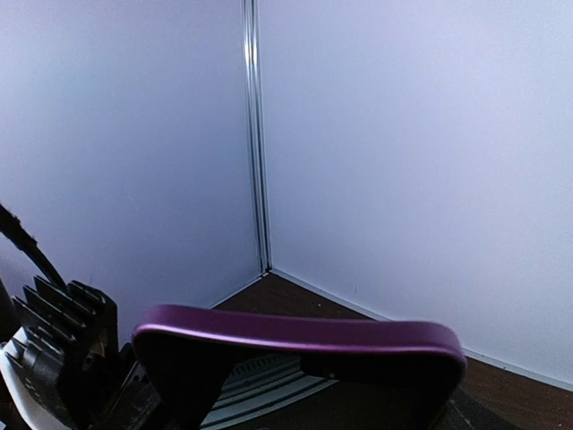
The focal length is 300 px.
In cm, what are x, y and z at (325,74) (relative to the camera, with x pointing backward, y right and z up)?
(-62.2, 7.6, 30.5)

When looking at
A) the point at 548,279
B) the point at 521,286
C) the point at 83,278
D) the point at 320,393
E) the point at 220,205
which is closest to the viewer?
the point at 320,393

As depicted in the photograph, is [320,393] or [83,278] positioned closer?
[320,393]

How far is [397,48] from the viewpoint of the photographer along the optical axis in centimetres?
49.9

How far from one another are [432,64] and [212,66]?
1.596ft

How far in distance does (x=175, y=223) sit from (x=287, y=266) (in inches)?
13.96

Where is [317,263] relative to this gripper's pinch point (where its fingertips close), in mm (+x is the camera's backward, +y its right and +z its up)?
(-705, 69, -80)

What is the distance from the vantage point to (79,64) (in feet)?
1.370

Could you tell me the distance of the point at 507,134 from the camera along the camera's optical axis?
1.369 ft

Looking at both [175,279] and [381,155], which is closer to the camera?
[381,155]

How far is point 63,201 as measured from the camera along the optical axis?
1.504 feet

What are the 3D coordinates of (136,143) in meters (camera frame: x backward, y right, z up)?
(-0.556, -0.316, 0.142)

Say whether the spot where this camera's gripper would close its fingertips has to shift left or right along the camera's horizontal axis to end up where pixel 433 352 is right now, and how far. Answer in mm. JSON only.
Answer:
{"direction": "right", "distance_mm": 27}

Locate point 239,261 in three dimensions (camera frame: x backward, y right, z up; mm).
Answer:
(-867, -149, -139)

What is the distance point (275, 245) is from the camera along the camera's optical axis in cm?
89.0

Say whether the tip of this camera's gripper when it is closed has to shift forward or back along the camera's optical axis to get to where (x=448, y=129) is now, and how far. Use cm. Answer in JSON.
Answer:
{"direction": "forward", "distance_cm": 39.5}

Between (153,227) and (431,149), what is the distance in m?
0.601

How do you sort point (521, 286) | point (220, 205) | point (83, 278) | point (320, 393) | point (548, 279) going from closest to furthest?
point (320, 393)
point (548, 279)
point (521, 286)
point (83, 278)
point (220, 205)

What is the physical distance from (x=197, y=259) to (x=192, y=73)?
454 mm

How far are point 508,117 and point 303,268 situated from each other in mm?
628

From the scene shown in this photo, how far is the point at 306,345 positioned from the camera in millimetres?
55

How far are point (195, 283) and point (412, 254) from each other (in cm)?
53.7

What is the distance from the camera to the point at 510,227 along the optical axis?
45.2 cm

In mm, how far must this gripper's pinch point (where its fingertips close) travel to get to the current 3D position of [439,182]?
530

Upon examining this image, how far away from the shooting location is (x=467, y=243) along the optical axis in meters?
0.517

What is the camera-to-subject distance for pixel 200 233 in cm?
74.1
